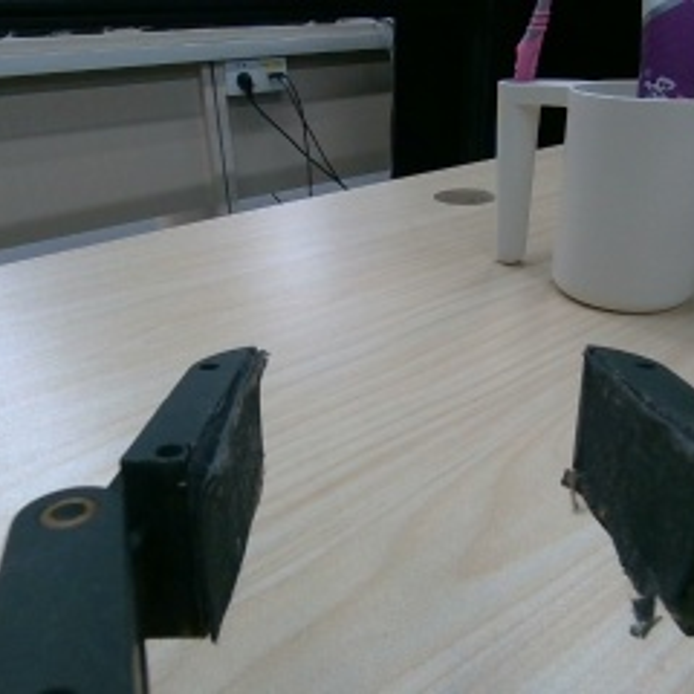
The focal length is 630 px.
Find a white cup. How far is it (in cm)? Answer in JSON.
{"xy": [649, 146], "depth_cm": 26.0}
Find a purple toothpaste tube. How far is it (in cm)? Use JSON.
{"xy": [678, 62], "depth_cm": 27.0}
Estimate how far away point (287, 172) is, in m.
1.68
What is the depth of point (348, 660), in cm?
14.8
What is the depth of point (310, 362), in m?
0.27
